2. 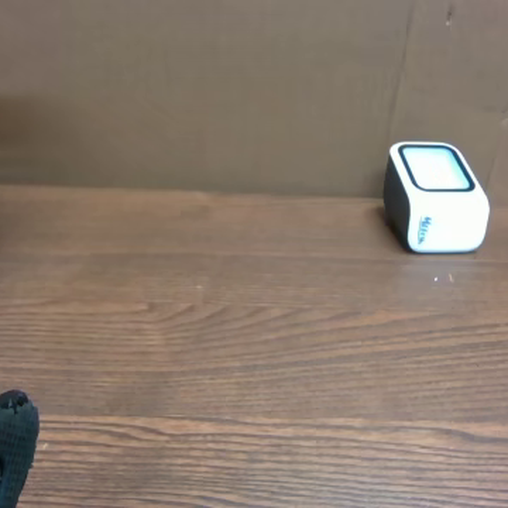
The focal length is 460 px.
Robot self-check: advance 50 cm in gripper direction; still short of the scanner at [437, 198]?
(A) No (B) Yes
A
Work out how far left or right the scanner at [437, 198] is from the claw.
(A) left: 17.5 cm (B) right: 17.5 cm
B
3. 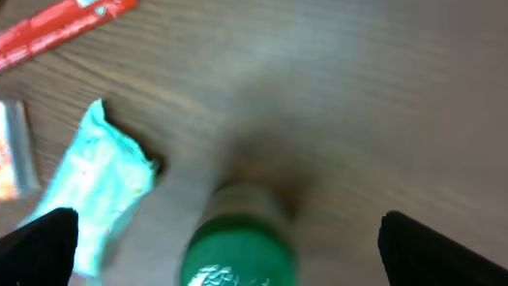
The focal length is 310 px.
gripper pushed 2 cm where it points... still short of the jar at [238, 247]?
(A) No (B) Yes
B
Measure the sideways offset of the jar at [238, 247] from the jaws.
Right: 0.4 cm
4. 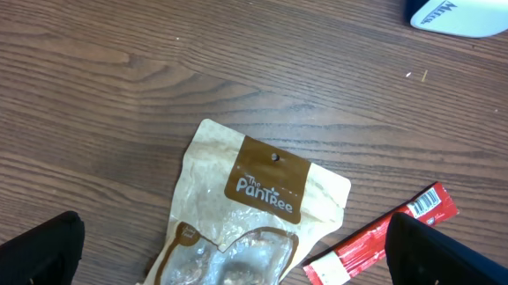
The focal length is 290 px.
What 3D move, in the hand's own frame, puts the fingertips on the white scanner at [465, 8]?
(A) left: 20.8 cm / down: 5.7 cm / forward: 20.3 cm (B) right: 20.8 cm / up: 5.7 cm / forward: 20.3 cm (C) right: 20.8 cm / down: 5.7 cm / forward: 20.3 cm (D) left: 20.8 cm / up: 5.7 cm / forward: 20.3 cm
B
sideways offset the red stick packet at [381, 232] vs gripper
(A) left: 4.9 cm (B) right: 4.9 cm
B
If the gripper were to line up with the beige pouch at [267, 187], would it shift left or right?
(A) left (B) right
B
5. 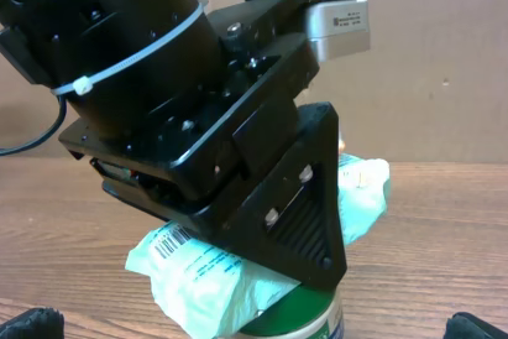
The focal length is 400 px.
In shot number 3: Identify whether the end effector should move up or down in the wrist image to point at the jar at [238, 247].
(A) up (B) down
B
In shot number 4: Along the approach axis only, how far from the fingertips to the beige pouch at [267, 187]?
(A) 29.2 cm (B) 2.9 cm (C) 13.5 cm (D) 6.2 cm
C
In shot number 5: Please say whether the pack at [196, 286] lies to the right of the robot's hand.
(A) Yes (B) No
B
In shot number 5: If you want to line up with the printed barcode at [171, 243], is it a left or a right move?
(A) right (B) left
B
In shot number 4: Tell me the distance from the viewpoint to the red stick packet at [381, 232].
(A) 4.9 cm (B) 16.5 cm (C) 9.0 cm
C
